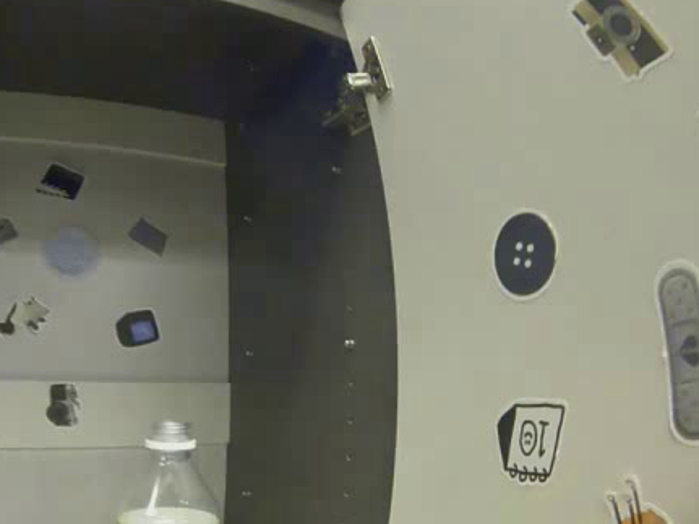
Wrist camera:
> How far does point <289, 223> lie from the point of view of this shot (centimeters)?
About 50.3 cm.
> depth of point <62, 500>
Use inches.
Its depth is about 15.0 in.
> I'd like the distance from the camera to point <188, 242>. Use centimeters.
56.2 cm or so.
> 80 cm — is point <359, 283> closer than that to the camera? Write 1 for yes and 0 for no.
1
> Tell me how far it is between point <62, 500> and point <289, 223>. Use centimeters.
38.0 cm
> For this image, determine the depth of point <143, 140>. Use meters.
The camera is 0.562 m from point <143, 140>.
